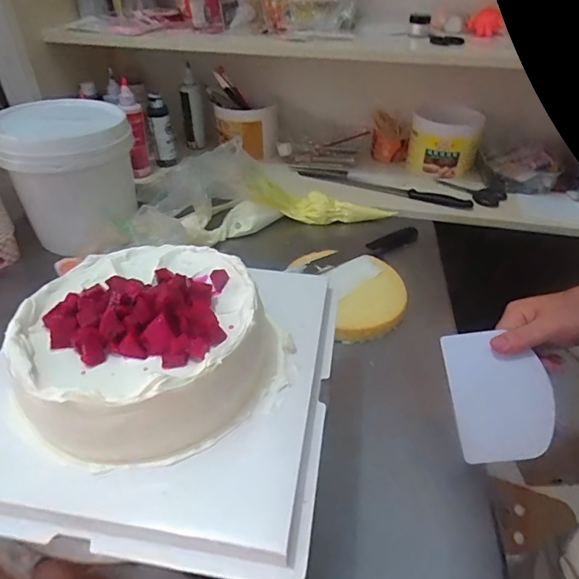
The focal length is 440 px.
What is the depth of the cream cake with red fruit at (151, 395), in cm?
35.2
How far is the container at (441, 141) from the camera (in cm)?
96.8
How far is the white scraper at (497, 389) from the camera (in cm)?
45.2
